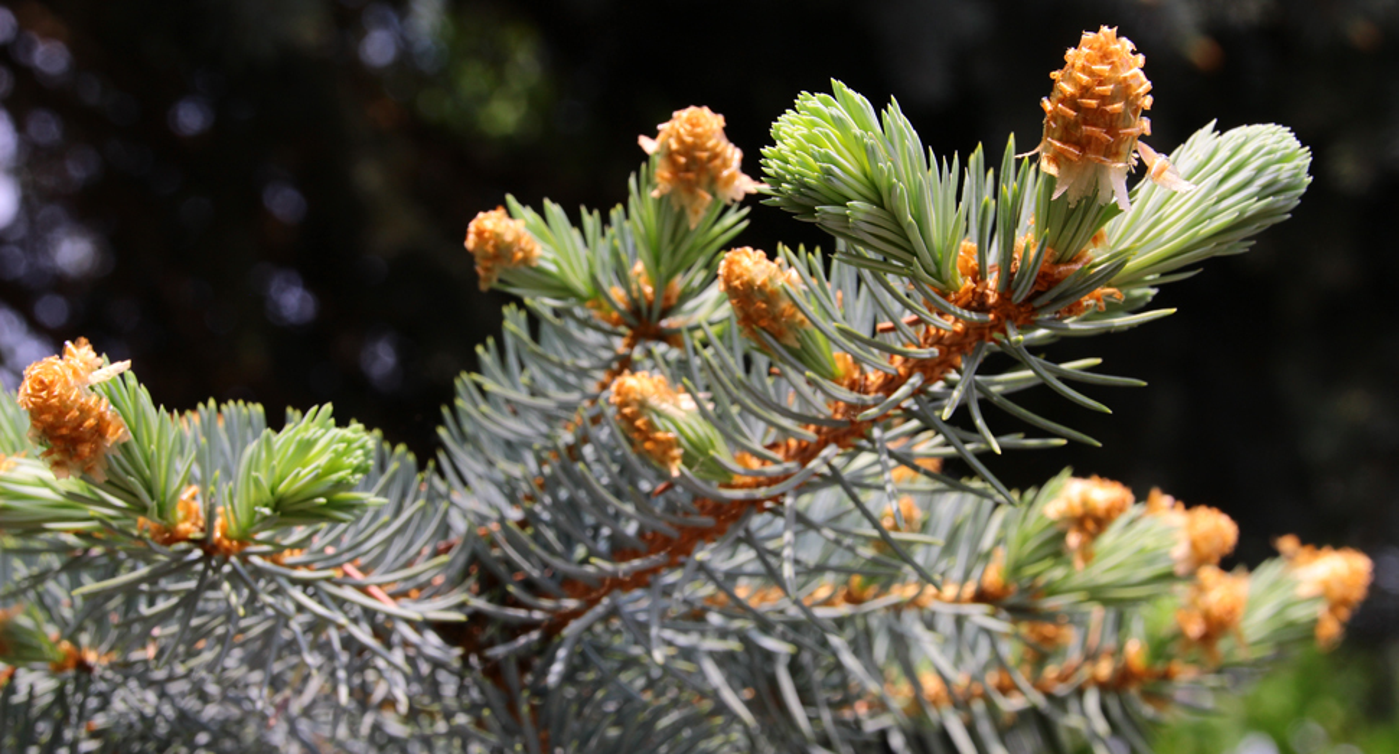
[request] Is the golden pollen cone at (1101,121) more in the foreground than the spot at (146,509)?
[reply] Yes
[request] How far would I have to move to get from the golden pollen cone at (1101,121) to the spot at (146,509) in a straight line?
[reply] 4.9 inches
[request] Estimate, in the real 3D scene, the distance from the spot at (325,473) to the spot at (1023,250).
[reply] 3.5 inches
